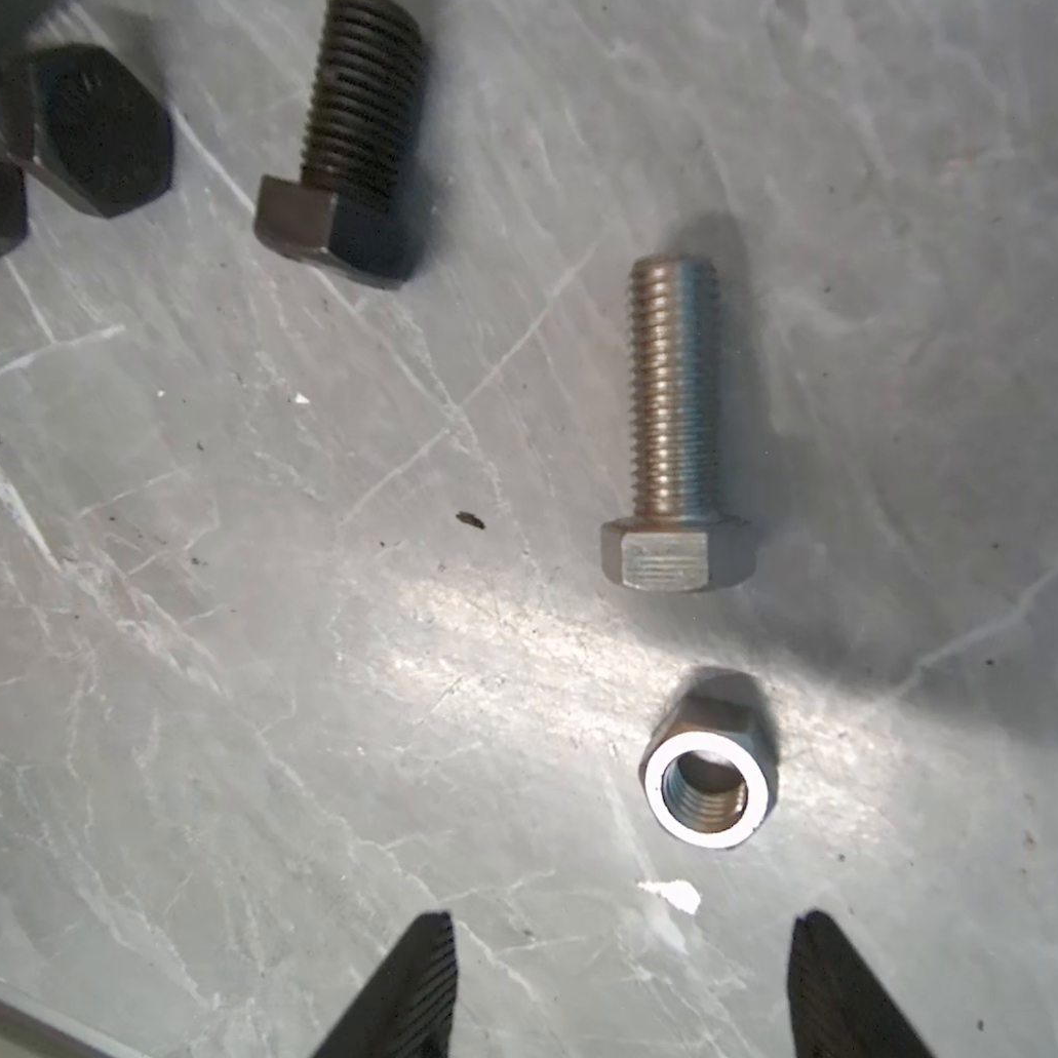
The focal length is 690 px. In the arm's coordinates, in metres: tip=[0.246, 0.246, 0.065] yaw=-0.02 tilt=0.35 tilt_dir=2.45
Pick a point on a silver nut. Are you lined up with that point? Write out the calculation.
Silver nut: at (708, 763)
Where the gripper would land: (670, 785)
Offset right in the image ≈ 0.006 m
Offset up in the image ≈ 0.001 m
Image right, in the arm's axes = (cos(yaw), sin(yaw)) = (cos(-0.02), sin(-0.02)) = (1.000, -0.020)
Image up, in the arm's axes = (-sin(yaw), cos(yaw)) = (0.020, 1.000)
Move = offset right × image right + offset up × image up = 0.006 × (1.000, -0.020) + 0.001 × (0.020, 1.000) = (0.006, 0.001) m
Target = tip + move = (0.246, 0.246) + (0.006, 0.001) = (0.252, 0.247) m
Distance to move = √(0.006² + 0.001²) = 0.006 m
Lined up (within 0.02 m)? 0.006 < 0.02, so yes
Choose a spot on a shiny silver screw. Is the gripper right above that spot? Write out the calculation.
Shiny silver screw: at (674, 545)
Where the gripper would land: (670, 785)
Offset right in the image ≈ 0.002 m
Offset up in the image ≈ 0.047 m
Image right, in the arm's axes = (cos(yaw), sin(yaw)) = (cos(-0.02), sin(-0.02)) = (1.000, -0.020)
Image up, in the arm's axes = (-sin(yaw), cos(yaw)) = (0.020, 1.000)
Move = offset right × image right + offset up × image up = 0.002 × (1.000, -0.020) + 0.047 × (0.020, 1.000) = (0.003, 0.047) m
Target = tip + move = (0.246, 0.246) + (0.003, 0.047) = (0.249, 0.293) m
Distance to move = √(0.003² + 0.047²) = 0.047 m
Lined up (within 0.02 m)? 0.047 ≥ 0.02, so no
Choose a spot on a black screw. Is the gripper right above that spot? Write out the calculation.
Black screw: at (325, 221)
Where the gripper would land: (670, 785)
Offset right in the image ≈ -0.055 m
Offset up in the image ≈ 0.093 m
Image right, in the arm's axes = (cos(yaw), sin(yaw)) = (cos(-0.02), sin(-0.02)) = (1.000, -0.020)
Image up, in the arm's axes = (-sin(yaw), cos(yaw)) = (0.020, 1.000)
Move = offset right × image right + offset up × image up = -0.055 × (1.000, -0.020) + 0.093 × (0.020, 1.000) = (-0.053, 0.094) m
Target = tip + move = (0.246, 0.246) + (-0.053, 0.094) = (0.193, 0.340) m
Distance to move = √((-0.053)² + 0.094²) = 0.108 m
Lined up (within 0.02 m)? 0.108 ≥ 0.02, so no
